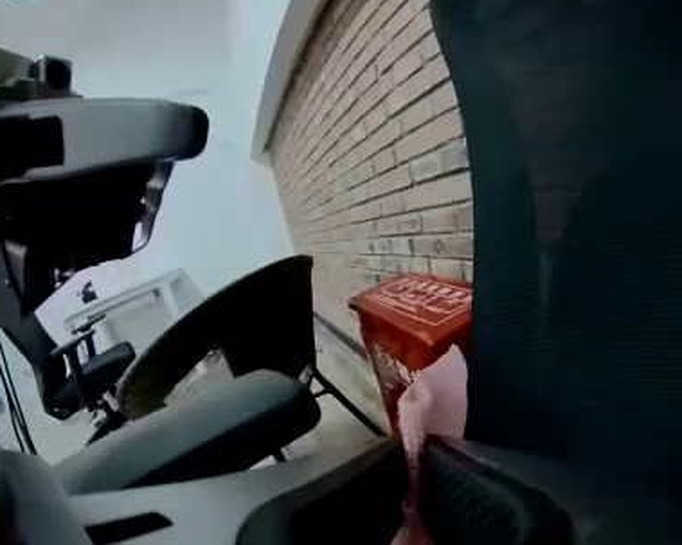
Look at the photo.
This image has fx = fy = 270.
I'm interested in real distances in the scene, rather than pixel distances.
- Give an estimate of the distance between the spot at column 261, row 200 and the spot at column 423, row 65.
- around 198.7 cm
- From where the camera sits, does the spot at column 261, row 200 lie nearer than the spot at column 423, row 65? Write 1 for yes and 0 for no.
- 0
- please estimate depth for the spot at column 263, row 245
- around 233.5 cm
